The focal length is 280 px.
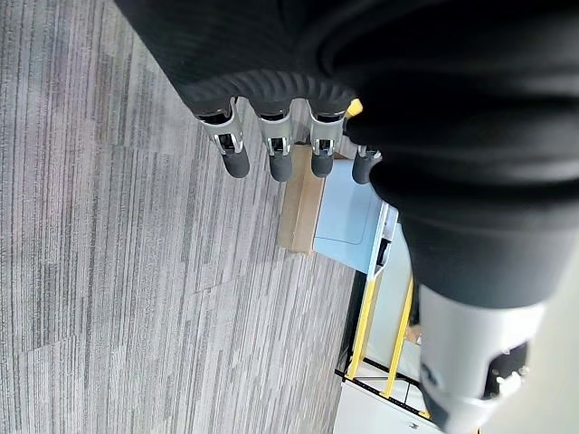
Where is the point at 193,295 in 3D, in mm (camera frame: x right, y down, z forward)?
(-297, 180, 820)

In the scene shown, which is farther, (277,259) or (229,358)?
(277,259)

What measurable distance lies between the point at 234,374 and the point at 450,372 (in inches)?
46.79

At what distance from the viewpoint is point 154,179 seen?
634 millimetres

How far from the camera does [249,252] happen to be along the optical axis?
100.5 cm

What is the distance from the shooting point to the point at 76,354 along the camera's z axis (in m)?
0.586

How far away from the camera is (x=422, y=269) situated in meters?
0.067

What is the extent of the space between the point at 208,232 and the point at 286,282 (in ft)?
1.939

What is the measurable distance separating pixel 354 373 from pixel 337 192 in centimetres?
210.2

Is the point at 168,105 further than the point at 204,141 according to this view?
No

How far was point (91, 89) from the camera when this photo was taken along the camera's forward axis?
1.618 feet

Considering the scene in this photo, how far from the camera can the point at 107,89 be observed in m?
0.512

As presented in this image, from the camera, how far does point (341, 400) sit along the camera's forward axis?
282.0 centimetres

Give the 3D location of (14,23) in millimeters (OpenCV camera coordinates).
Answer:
(-398, -297, 387)

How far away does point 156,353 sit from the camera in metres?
0.759

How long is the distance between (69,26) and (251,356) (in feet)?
3.735

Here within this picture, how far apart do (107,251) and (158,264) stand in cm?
12.9

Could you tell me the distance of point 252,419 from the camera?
4.330ft

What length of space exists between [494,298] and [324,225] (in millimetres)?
1020

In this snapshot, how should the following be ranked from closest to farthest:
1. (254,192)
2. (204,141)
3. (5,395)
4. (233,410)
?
(5,395)
(204,141)
(254,192)
(233,410)

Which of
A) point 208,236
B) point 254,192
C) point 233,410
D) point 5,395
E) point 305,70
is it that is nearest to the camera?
point 305,70

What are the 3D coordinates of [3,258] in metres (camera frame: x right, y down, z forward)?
(-0.472, 0.040, 0.454)

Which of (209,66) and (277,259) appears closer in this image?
(209,66)
